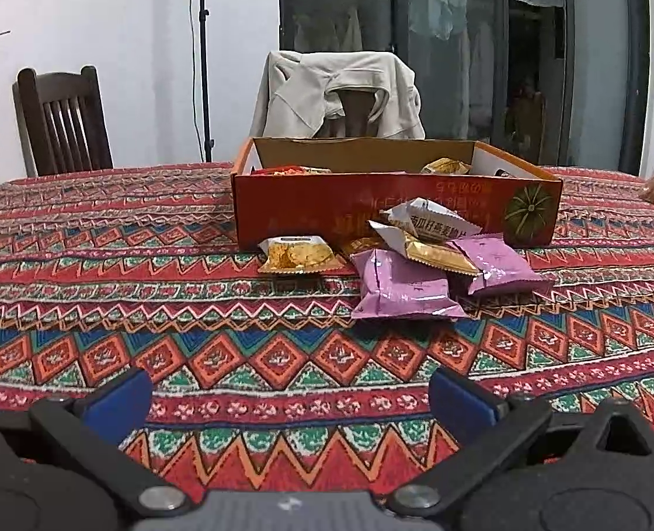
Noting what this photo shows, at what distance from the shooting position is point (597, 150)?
2.30m

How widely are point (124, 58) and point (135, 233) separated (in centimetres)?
131.2

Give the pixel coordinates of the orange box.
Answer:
(388,201)

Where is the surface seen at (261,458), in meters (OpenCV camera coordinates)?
(-0.028, 0.087, 0.182)

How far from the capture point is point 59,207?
522mm

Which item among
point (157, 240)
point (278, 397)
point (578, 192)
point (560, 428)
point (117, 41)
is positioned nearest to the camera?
point (560, 428)

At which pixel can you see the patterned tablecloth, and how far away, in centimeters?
(236,342), 26.3 centimeters

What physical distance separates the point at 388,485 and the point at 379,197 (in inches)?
10.29

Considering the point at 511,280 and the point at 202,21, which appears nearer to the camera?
the point at 511,280

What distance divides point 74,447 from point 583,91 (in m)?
2.80

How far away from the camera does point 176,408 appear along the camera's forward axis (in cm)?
20.6

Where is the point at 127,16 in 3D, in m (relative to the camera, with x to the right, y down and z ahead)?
(-0.745, -0.962, 1.351)

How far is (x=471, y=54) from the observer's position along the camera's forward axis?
2398 millimetres

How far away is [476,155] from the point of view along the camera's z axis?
0.59 m

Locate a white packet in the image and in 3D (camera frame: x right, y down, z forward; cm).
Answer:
(429, 220), at (7.9, -3.5, 32.9)

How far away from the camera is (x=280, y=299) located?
0.31 m

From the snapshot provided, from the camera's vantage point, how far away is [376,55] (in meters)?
1.29

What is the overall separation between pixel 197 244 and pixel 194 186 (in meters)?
0.23

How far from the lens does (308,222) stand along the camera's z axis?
38.5 centimetres

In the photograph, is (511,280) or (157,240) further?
(157,240)
